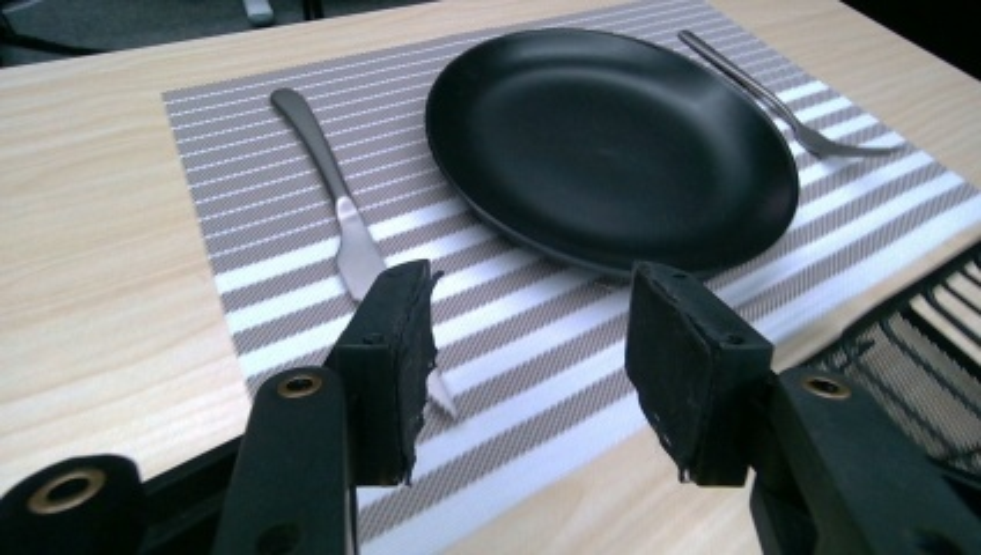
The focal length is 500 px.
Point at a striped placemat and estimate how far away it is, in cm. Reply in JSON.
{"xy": [528, 315], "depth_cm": 23.6}
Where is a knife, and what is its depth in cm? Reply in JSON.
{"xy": [359, 255], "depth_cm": 24.3}
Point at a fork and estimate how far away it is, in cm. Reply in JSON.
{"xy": [820, 144], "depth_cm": 33.5}
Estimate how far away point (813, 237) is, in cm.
28.9
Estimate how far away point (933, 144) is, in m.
0.359
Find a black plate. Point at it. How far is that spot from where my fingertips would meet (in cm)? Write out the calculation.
Where the fingertips would meet: pixel (533, 311), depth ≈ 11.4 cm
Black plate: pixel (607, 153), depth ≈ 30.1 cm
Ahead = object depth - fingertip depth = 30.1 - 11.4 = 18.7 cm
Right of the fingertips ≈ 6.0 cm
Down from the fingertips ≈ -8.2 cm
Distance = √(ahead² + right² + down²) = √(18.7² + 6.0² + (-8.2)²) = 21.3 cm
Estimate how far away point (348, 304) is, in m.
0.230
